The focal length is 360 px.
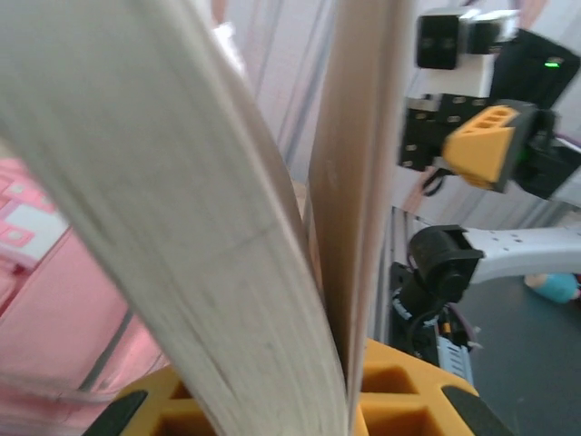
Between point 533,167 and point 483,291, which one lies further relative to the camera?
point 483,291

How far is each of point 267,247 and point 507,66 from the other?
0.363 meters

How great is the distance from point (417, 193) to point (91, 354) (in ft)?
2.248

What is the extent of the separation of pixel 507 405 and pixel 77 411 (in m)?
0.499

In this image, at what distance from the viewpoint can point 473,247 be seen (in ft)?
1.475

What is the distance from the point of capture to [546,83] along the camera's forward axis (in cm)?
31.5

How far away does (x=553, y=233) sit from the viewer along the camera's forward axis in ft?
1.514

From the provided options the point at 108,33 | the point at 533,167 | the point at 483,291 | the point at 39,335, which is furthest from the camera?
the point at 483,291

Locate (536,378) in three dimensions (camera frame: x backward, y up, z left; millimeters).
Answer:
(-515, -239, -368)

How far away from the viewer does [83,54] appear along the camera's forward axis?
3.5 centimetres

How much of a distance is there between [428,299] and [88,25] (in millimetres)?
519

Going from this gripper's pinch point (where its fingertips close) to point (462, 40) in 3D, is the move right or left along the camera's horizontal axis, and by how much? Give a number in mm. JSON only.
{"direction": "right", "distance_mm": 133}

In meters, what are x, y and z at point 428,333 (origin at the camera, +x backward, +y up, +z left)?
(-0.511, -0.171, -0.205)

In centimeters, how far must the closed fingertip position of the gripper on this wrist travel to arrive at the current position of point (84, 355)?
27.4

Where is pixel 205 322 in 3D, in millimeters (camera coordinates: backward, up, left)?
(-44, -13, 10)

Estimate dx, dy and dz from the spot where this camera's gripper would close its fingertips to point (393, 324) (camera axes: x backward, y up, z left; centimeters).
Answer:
(-41.4, -12.2, -15.3)

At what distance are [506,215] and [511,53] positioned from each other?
1.753 ft

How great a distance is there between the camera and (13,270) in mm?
334

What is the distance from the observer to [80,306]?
0.319 meters

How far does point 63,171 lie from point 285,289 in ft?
0.093

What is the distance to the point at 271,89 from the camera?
74.3cm

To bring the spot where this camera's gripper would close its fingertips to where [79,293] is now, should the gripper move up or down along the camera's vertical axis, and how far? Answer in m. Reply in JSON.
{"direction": "down", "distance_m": 0.039}

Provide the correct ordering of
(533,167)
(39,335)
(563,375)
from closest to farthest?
1. (39,335)
2. (533,167)
3. (563,375)

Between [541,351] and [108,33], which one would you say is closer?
[108,33]

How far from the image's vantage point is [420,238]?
0.487 metres

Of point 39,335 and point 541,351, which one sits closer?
point 39,335

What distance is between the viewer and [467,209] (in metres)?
0.769
